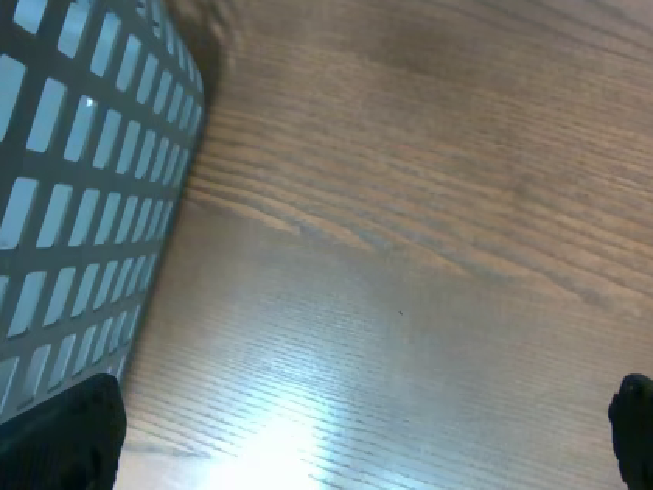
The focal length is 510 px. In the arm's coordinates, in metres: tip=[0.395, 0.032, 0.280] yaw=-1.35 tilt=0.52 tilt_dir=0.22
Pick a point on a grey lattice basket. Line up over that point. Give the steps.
Grey lattice basket: pixel (33, 86)
Going straight down, the gripper lands at: (360, 295)
Offset right in the picture ≈ -0.111 m
Offset up in the picture ≈ 0.085 m
Picture right, in the arm's axes = (cos(yaw), sin(yaw)) = (cos(-1.35), sin(-1.35)) = (0.219, -0.976)
Picture up, in the arm's axes = (-sin(yaw), cos(yaw)) = (0.976, 0.219)
Move = offset right * picture right + offset up * picture up = -0.111 * (0.219, -0.976) + 0.085 * (0.976, 0.219) = (0.059, 0.127) m
Goal = tip + move = (0.395, 0.032) + (0.059, 0.127) = (0.454, 0.159) m
Length of the move = sqrt(0.059^2 + 0.127^2) = 0.140 m
Already lined up (within 0.02 m)? 0.140 >= 0.02, so no
